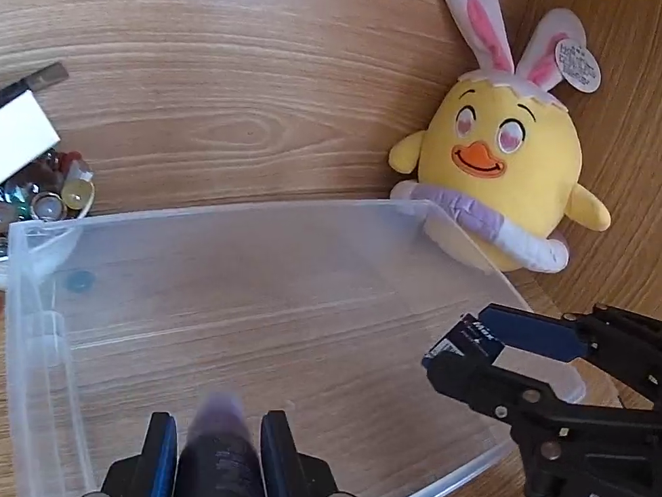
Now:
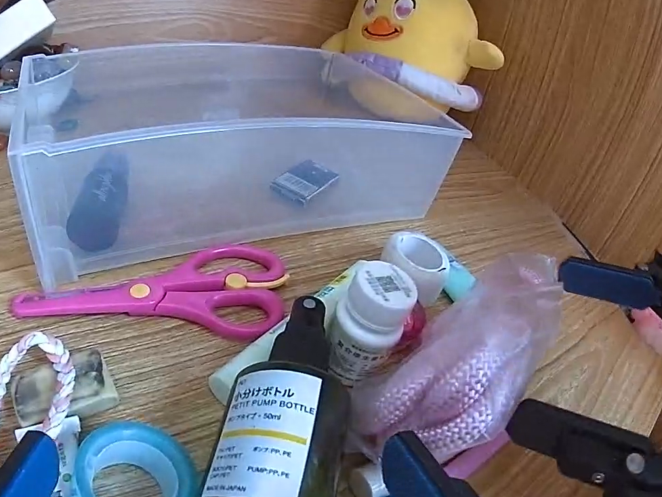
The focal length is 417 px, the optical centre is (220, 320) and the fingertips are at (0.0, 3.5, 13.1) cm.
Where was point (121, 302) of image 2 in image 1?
out of view
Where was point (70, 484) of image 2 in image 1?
out of view
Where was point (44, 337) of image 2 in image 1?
out of view
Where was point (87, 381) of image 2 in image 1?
out of view
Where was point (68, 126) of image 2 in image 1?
[80, 285]
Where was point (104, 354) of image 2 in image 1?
out of view
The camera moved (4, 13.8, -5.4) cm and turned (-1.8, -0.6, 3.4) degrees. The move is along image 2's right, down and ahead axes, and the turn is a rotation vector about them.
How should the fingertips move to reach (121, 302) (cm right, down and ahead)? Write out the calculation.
Same point in image 1: out of view, so can't triangulate
Depth ≈ 18.1 cm
Right of the camera = (x - centre x) × depth / focal length = (121 - 220) × 18.1 / 417 = -4.3 cm
Down from the camera = (y - centre y) × depth / focal length = (302 - 320) × 18.1 / 417 = -0.8 cm
Offset = (right, down, depth) - fingertips = (-4.3, -0.8, 18.1) - (0.0, 3.5, 13.1) = (-4.3, -4.3, 5.0) cm
Would the fingertips close on that exact spot? no
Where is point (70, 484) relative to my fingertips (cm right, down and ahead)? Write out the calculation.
Same point in image 1: out of view, so can't triangulate
Depth ≈ 11.4 cm
Right of the camera ≈ -4.5 cm
Down from the camera ≈ 5.0 cm
Offset = (right, down, depth) - fingertips = (-4.5, 5.0, 11.4) - (0.0, 3.5, 13.1) = (-4.5, 1.5, -1.7) cm
Would the fingertips close on that exact spot? maybe
